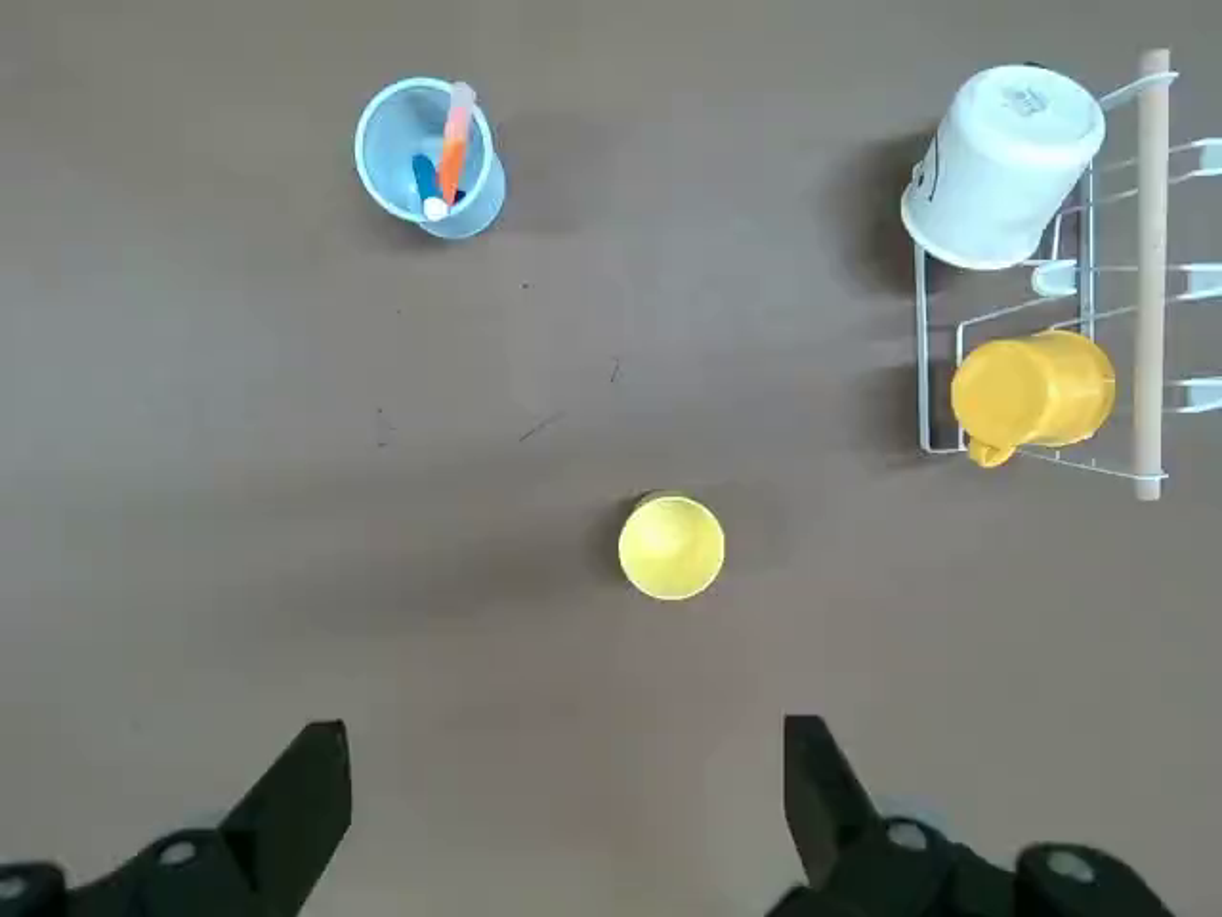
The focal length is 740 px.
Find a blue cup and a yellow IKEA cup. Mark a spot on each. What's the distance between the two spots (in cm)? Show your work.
Blue cup: pixel (401, 125), depth: about 50.8 cm
Yellow IKEA cup: pixel (1041, 390), depth: about 43.3 cm
Difference in the image plane: about 44.2 cm
Depth difference = 50.8 - 43.3 = 7.5 cm
Distance = sqrt(difference in the image plane^2 + depth difference^2) = sqrt(44.2^2 + 7.5^2) = 44.8 cm
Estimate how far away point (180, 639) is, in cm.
63.7
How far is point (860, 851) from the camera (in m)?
0.095
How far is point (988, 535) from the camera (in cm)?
61.2
